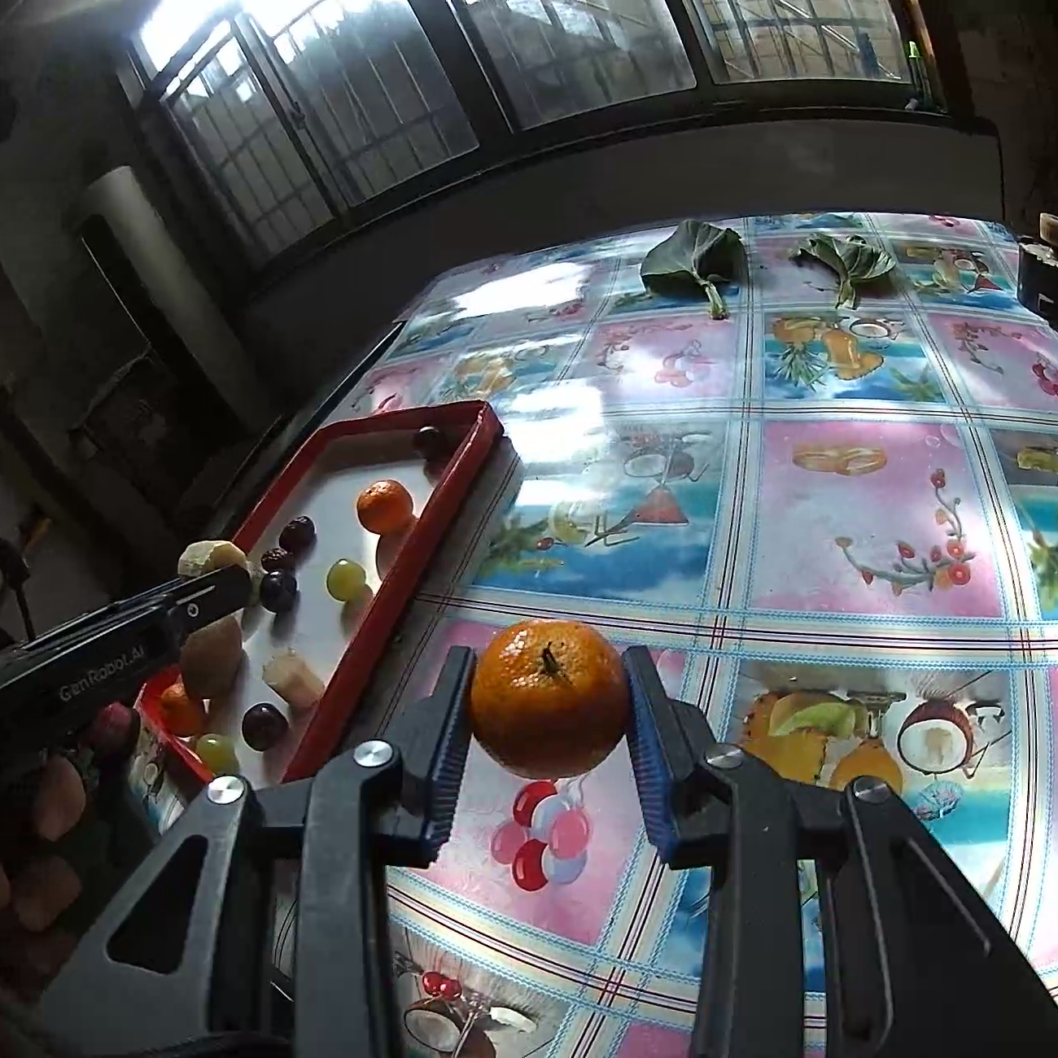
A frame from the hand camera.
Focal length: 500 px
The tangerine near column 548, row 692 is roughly 3 centimetres across.
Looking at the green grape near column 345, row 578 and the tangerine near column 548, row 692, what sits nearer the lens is the tangerine.
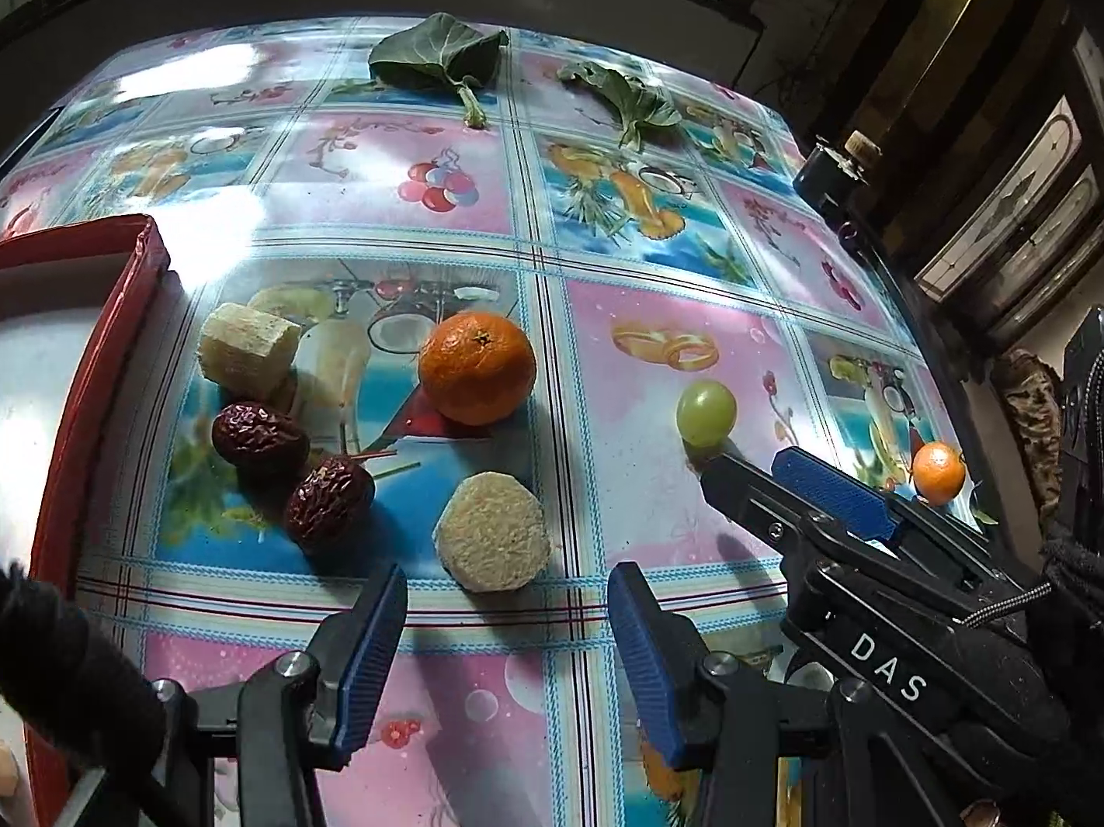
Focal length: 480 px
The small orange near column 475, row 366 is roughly 3 centimetres across.
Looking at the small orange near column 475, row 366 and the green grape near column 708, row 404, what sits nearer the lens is the small orange.
